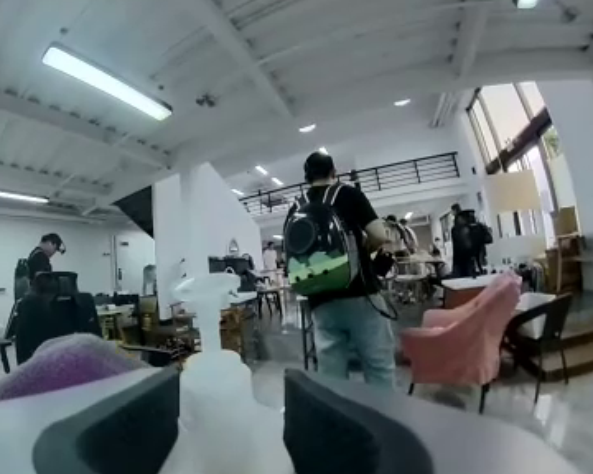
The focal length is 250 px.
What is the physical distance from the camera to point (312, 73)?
96.37 inches

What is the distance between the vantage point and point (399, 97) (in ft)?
8.586

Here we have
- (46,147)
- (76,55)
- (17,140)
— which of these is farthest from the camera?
(46,147)

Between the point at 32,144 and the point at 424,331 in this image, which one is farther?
the point at 32,144

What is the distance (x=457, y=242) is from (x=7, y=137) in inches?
217.20

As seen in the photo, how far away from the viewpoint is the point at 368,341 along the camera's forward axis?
1.271 metres

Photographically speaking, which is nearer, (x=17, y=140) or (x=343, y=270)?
(x=343, y=270)

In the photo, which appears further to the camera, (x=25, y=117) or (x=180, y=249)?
(x=180, y=249)

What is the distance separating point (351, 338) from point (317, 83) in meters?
2.596

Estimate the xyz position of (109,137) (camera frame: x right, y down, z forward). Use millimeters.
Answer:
(-2287, -1337, 2460)

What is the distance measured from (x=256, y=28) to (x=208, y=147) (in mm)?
1788

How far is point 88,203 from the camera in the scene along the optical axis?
152.50 inches

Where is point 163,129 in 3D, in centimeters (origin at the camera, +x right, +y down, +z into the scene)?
(-166.0, -146.1, 280.6)

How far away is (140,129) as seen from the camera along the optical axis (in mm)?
2633

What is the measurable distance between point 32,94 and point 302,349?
3991 mm

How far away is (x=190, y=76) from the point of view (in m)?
2.071

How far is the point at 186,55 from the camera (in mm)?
1804

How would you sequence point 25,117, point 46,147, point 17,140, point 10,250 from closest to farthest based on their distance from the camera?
point 25,117 < point 17,140 < point 46,147 < point 10,250

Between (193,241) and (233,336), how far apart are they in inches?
58.97

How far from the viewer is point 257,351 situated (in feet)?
9.128

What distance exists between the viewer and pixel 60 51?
96.4cm

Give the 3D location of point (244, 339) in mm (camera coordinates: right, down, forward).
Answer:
(-519, 1108, 2498)

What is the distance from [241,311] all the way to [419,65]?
133.02 inches
